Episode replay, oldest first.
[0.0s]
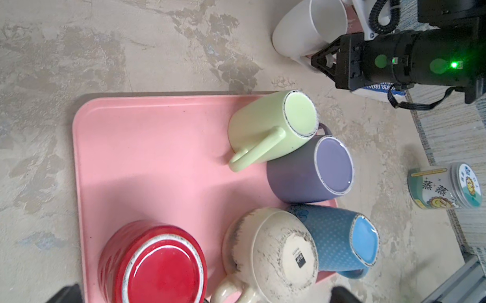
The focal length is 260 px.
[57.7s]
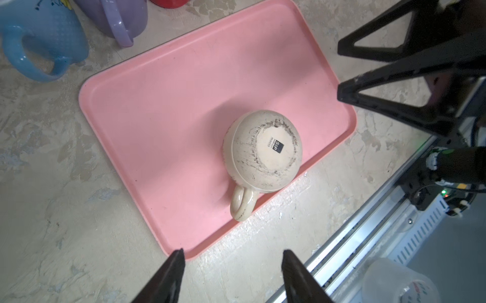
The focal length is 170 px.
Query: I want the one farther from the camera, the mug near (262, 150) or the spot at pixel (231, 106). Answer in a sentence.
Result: The spot at pixel (231, 106) lies farther out.
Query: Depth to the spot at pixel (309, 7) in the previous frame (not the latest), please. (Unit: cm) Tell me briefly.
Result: 39.6 centimeters from the camera.
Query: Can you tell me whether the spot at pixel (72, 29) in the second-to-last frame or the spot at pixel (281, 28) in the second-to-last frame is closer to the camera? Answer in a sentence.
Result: That would be the spot at pixel (72, 29) in the second-to-last frame.
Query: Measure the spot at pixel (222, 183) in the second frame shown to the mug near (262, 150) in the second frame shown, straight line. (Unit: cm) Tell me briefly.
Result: 10.1 centimeters or so.
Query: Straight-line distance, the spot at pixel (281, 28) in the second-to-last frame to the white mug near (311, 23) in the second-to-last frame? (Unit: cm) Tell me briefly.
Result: Roughly 5.9 centimeters.
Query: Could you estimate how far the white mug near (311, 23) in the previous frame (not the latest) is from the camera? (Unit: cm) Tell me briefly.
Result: 40.6 centimeters, roughly.
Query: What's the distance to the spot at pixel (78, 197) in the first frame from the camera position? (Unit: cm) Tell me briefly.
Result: About 25.6 centimeters.
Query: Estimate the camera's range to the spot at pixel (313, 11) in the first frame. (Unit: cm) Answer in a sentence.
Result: I'd estimate 46.4 centimeters.
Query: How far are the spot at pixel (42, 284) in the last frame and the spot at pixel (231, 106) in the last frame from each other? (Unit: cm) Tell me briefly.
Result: 32.1 centimeters or so.
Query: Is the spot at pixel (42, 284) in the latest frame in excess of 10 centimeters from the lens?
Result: yes
